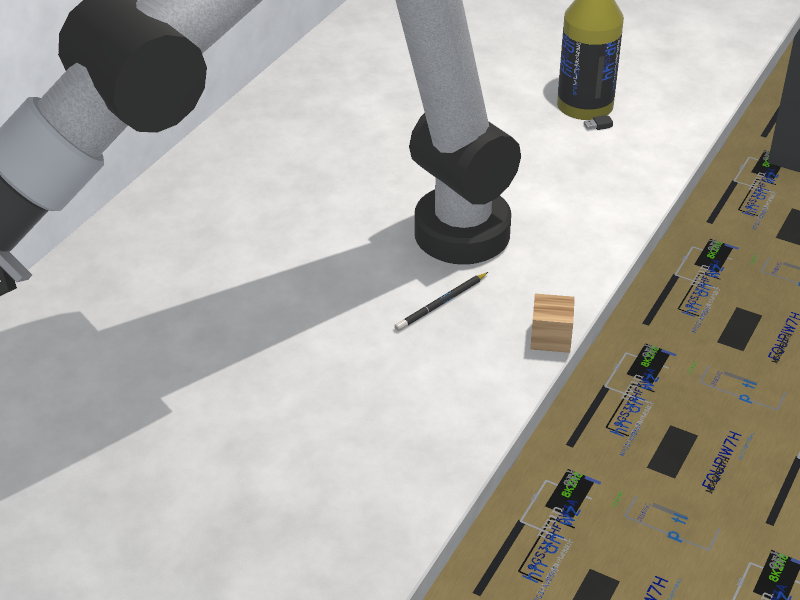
Looking at this photo, what's the depth of pixel x=453, y=513?
1: 2.0m
2: 1.2m
=> 2: 1.2m
what is distance of the block at x=552, y=323 to the camera
1: 2.6m
2: 11.1m
3: 1.3m
4: 5.4m
=> 3: 1.3m
Are the camera and pixel x=417, y=7 separated by more than 0.5m?
1: No
2: Yes
=> 2: Yes
Depth reading at the pen at x=438, y=302?
1: 4.4m
2: 2.0m
3: 3.0m
4: 1.3m
=> 4: 1.3m
For this image, determine the depth of the plug at x=599, y=123.
1: 1.6m
2: 1.0m
3: 0.7m
=> 1: 1.6m
